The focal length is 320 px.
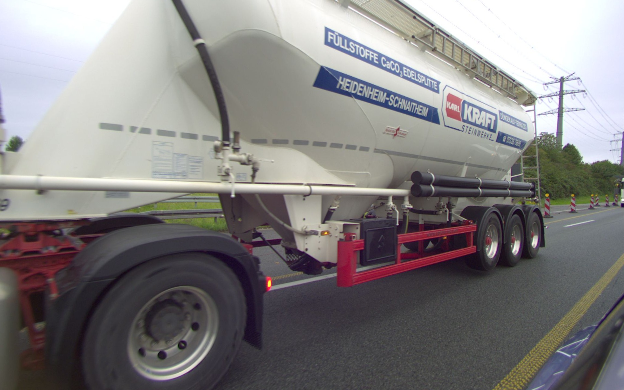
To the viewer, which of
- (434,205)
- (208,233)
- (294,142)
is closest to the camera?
(294,142)

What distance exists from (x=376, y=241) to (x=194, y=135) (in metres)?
5.39

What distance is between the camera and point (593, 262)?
22.5 ft

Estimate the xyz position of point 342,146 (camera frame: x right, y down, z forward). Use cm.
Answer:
(37, -48, 353)

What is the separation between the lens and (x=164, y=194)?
9.29 feet

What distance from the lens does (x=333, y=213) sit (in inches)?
158

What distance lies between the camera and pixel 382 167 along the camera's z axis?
13.2 ft

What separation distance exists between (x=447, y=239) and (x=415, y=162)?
2004 mm

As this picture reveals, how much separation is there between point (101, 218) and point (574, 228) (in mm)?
16837

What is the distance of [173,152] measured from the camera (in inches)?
116

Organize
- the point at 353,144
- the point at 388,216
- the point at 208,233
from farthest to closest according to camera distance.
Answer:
the point at 388,216, the point at 208,233, the point at 353,144

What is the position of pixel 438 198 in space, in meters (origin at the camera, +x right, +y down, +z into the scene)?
(2.27, 0.11, 5.62)

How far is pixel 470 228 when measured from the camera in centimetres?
506

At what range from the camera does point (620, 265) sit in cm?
658

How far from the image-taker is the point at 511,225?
635 cm

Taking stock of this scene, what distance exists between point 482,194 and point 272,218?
3547 millimetres

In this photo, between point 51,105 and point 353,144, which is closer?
point 51,105

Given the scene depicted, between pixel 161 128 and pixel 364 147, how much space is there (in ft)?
6.79

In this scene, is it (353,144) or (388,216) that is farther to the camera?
(388,216)

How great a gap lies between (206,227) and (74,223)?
1.50 metres

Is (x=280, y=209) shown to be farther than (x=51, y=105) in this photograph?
Yes

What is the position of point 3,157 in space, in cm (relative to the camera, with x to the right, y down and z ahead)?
(-226, -24, 239)

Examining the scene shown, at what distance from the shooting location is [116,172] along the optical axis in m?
2.62
